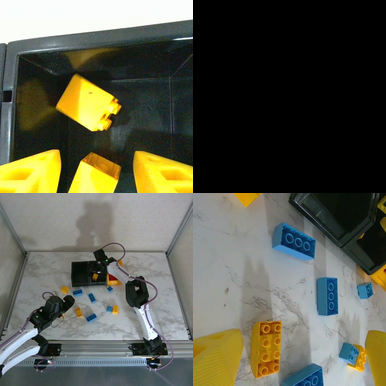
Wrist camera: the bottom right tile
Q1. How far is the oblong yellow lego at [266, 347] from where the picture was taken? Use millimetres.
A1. 185 mm

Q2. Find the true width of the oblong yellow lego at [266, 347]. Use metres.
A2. 0.036 m

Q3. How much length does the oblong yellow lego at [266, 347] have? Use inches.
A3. 2.4 in

